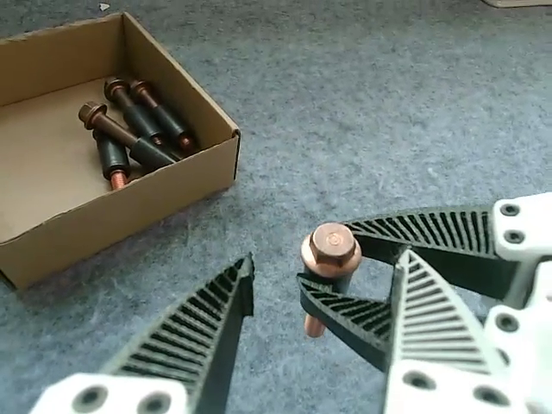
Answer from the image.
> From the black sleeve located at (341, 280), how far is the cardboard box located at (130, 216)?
I get 147 millimeters.
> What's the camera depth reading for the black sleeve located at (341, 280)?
137 millimeters.
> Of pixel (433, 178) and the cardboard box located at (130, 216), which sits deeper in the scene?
That's pixel (433, 178).
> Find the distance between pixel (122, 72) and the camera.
Close to 333 millimeters.
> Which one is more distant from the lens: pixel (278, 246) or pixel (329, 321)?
Pixel (278, 246) is the more distant one.
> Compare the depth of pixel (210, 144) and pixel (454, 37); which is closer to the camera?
Pixel (210, 144) sits closer.
